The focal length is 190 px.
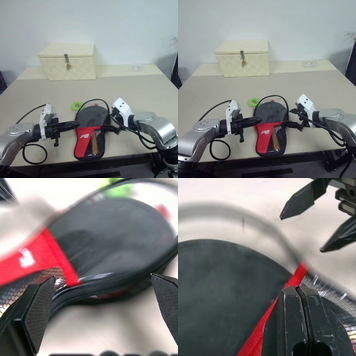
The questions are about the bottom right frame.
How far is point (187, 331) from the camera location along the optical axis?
0.14m

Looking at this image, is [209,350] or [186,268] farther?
[186,268]

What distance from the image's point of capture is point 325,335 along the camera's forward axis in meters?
0.06

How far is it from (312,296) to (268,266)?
136mm

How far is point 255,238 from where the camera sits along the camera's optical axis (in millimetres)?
300

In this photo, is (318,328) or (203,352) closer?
(318,328)

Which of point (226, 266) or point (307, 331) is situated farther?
point (226, 266)

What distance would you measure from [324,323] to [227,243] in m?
0.20

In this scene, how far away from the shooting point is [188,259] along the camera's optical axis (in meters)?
0.20

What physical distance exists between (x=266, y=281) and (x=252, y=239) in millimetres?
118

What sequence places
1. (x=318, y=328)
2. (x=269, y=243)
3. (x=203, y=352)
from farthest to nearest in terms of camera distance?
(x=269, y=243) → (x=203, y=352) → (x=318, y=328)

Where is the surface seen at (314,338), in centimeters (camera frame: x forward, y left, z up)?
(5.9, -1.6, -2.3)

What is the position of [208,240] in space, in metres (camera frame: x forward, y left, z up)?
(0.238, 0.071, 0.033)

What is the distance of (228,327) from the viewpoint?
0.497 feet

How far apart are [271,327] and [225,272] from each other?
136 mm

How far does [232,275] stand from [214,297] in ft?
0.11

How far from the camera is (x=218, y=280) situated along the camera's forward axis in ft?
0.61

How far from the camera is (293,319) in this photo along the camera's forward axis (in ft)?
0.21

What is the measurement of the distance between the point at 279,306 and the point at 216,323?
96 millimetres

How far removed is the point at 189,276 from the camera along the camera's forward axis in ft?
0.60

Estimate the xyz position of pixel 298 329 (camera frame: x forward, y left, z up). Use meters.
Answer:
(0.061, -0.011, -0.021)

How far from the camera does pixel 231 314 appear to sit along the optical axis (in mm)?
161

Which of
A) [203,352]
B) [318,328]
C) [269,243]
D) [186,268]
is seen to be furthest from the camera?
[269,243]
